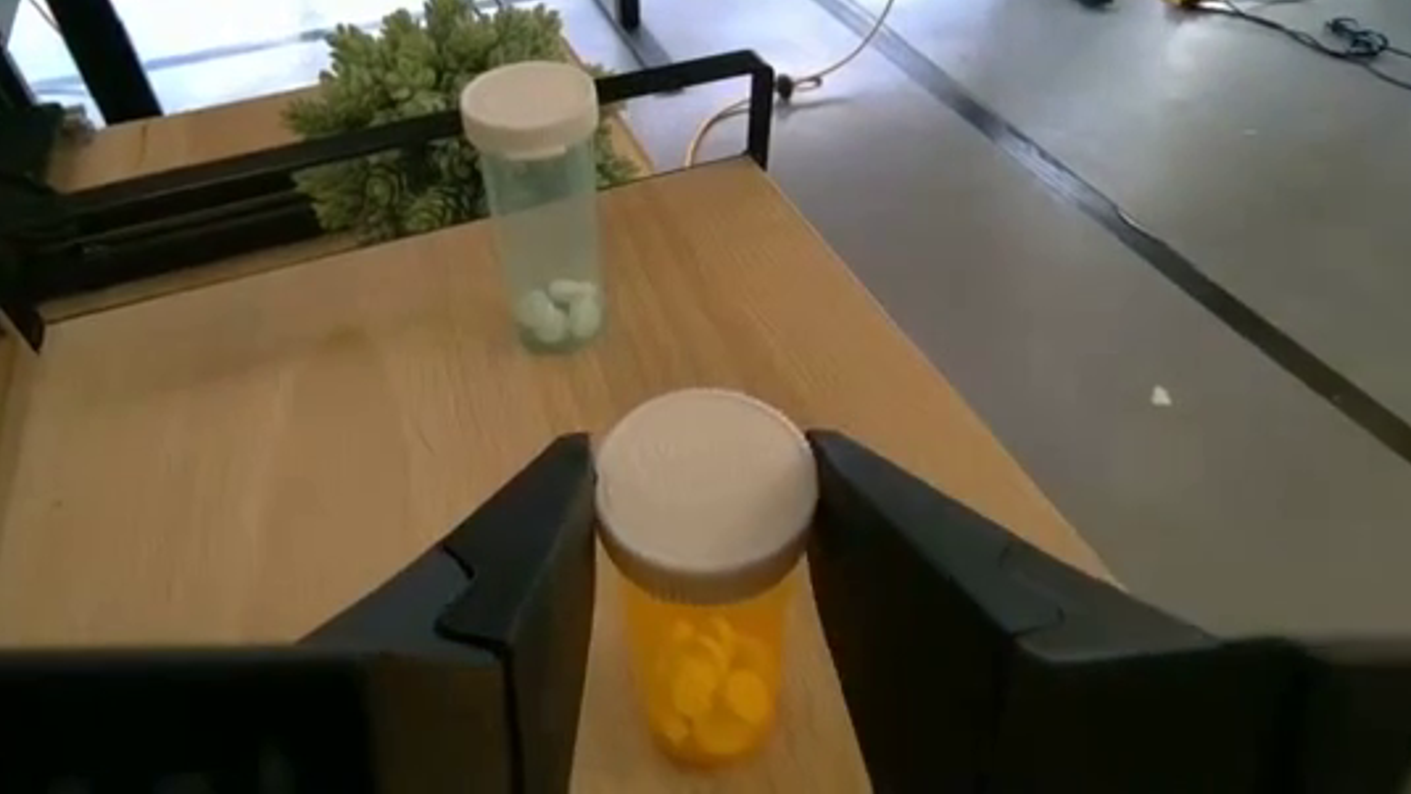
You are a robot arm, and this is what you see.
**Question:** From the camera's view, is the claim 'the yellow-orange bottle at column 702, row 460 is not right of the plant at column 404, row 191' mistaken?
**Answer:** yes

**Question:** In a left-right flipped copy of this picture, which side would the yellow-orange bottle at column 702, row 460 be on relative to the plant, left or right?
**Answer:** left

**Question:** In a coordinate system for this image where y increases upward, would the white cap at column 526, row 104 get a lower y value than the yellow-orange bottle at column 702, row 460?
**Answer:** no

